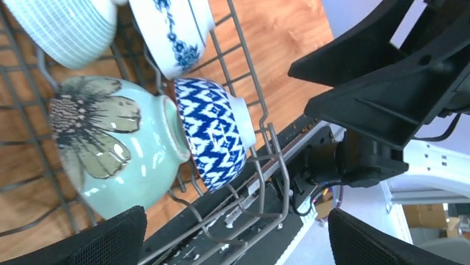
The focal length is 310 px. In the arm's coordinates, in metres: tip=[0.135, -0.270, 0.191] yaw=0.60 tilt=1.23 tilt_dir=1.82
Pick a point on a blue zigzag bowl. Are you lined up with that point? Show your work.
Blue zigzag bowl: at (214, 115)
Going straight down, the gripper lands at: (95, 223)
Offset right in the picture ≈ 0.050 m
Offset up in the picture ≈ 0.089 m
Picture right, in the arm's axes = (cos(yaw), sin(yaw)) = (cos(0.60), sin(0.60)) = (0.825, 0.565)
Picture up, in the arm's axes = (-sin(yaw), cos(yaw)) = (-0.565, 0.825)
Move = offset right × picture right + offset up × picture up = 0.050 × (0.825, 0.565) + 0.089 × (-0.565, 0.825) = (-0.009, 0.102) m
New position = tip + move = (0.135, -0.270) + (-0.009, 0.102) = (0.126, -0.168) m
Length of the move = √((-0.009)² + 0.102²) = 0.102 m
Lined up (within 0.02 m)? 0.102 ≥ 0.02, so no
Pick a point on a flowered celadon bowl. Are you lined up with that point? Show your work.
Flowered celadon bowl: at (117, 132)
Going straight down, the gripper lands at: (95, 223)
Offset right in the picture ≈ -0.029 m (as if seen from straight overhead; perspective puts the point's pixel right of the landing spot)
Offset up in the picture ≈ 0.054 m
Picture right, in the arm's axes = (cos(yaw), sin(yaw)) = (cos(0.60), sin(0.60)) = (0.825, 0.565)
Picture up, in the arm's axes = (-sin(yaw), cos(yaw)) = (-0.565, 0.825)
Move = offset right × picture right + offset up × picture up = -0.029 × (0.825, 0.565) + 0.054 × (-0.565, 0.825) = (-0.054, 0.028) m
New position = tip + move = (0.135, -0.270) + (-0.054, 0.028) = (0.081, -0.242) m
Length of the move = √((-0.054)² + 0.028²) = 0.061 m
Lined up (within 0.02 m)? 0.061 ≥ 0.02, so no
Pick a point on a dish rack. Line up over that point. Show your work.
Dish rack: at (240, 211)
Going straight down, the gripper lands at: (95, 223)
Offset right in the picture ≈ 0.184 m
Offset up in the picture ≈ 0.025 m
Picture right, in the arm's axes = (cos(yaw), sin(yaw)) = (cos(0.60), sin(0.60)) = (0.825, 0.565)
Picture up, in the arm's axes = (-sin(yaw), cos(yaw)) = (-0.565, 0.825)
Move = offset right × picture right + offset up × picture up = 0.184 × (0.825, 0.565) + 0.025 × (-0.565, 0.825) = (0.138, 0.125) m
New position = tip + move = (0.135, -0.270) + (0.138, 0.125) = (0.273, -0.145) m
Length of the move = √(0.138² + 0.125²) = 0.186 m
Lined up before the move (within 0.02 m)? 0.186 ≥ 0.02, so no
